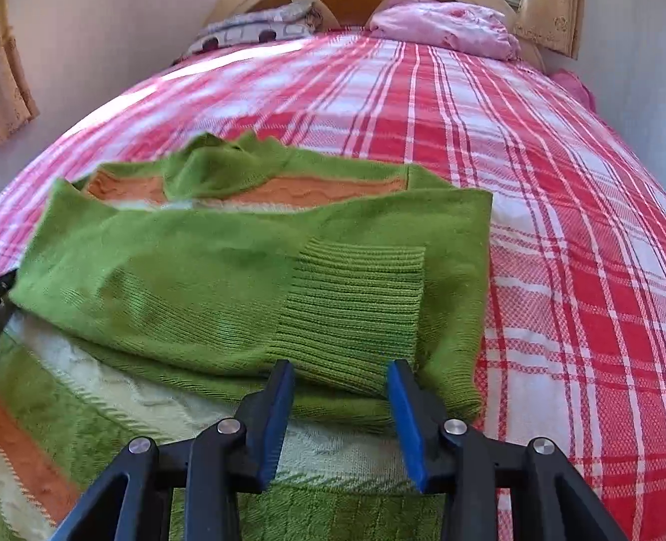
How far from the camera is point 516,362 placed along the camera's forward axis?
0.422 ft

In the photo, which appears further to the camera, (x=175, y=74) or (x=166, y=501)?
(x=175, y=74)

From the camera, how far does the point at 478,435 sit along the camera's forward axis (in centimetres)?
6.6

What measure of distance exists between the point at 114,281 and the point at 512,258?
0.823 feet

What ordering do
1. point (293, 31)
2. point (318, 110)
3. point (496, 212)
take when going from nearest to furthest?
1. point (496, 212)
2. point (318, 110)
3. point (293, 31)

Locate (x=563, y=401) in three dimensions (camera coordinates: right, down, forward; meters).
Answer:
(0.117, 0.064, 0.111)

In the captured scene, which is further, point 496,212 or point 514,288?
point 496,212

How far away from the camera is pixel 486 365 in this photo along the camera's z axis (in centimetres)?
13.0

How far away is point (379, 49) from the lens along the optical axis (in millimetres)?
699

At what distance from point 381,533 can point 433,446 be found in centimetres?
5.1

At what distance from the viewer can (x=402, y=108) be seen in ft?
1.122

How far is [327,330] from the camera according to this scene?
12.9 centimetres

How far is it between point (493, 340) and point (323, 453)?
0.100 m

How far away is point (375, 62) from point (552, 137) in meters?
0.411

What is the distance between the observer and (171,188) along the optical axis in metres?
0.236

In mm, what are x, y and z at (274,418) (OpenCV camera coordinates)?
(-17, 43, 81)

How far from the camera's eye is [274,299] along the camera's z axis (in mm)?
145

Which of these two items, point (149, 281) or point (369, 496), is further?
point (149, 281)

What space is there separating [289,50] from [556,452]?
1.025 meters

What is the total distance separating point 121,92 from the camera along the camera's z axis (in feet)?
4.432

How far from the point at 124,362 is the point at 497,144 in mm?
371

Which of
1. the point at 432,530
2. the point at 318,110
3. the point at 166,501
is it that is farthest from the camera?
the point at 318,110

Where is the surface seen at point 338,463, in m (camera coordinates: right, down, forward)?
(0.002, 0.073, 0.100)
